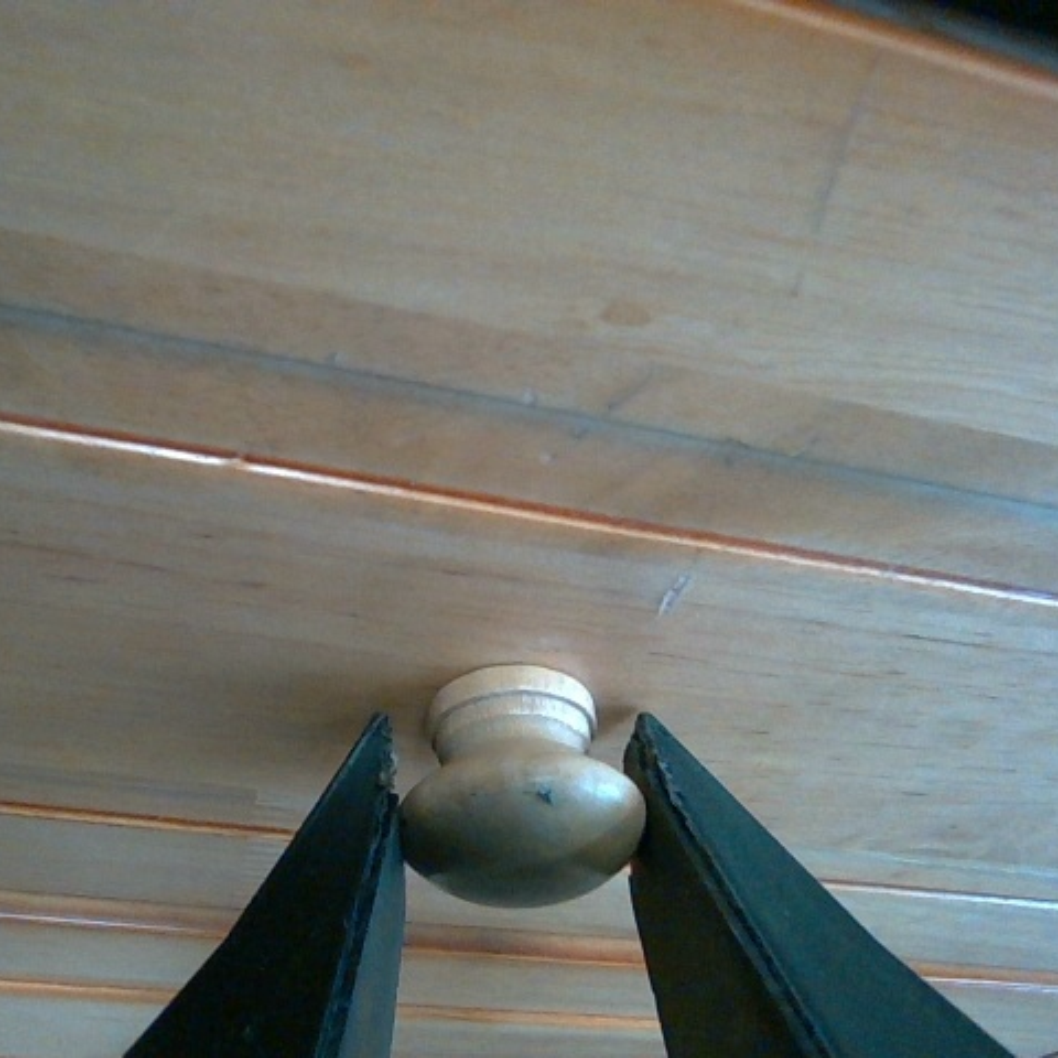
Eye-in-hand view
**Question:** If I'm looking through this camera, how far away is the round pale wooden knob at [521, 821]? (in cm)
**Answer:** 8.1 centimetres.

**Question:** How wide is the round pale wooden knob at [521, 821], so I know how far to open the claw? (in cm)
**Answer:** 2.1 centimetres.

